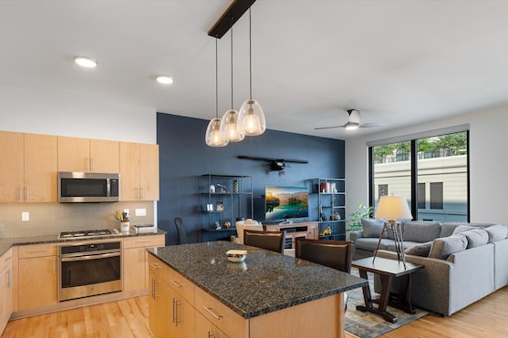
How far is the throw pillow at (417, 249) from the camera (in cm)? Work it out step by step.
Opposite edges: (406, 249), (429, 252)
Physical size ≈ 28.7 cm
Apparent size = √((429 − 406)² + (252 − 249)²) = 23 px
Focal length ≈ 290 px
Distance = focal length × physical size ÷ apparent size = 290 × 28.7 ÷ 23 = 361.9 cm
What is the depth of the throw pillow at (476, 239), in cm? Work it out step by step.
Opposite edges: (460, 233), (488, 242)
Physical size ≈ 36.7 cm
Apparent size = √((488 − 460)² + (242 − 233)²) = 29 px
Distance = focal length × physical size ÷ apparent size = 290 × 36.7 ÷ 29 = 367.0 cm
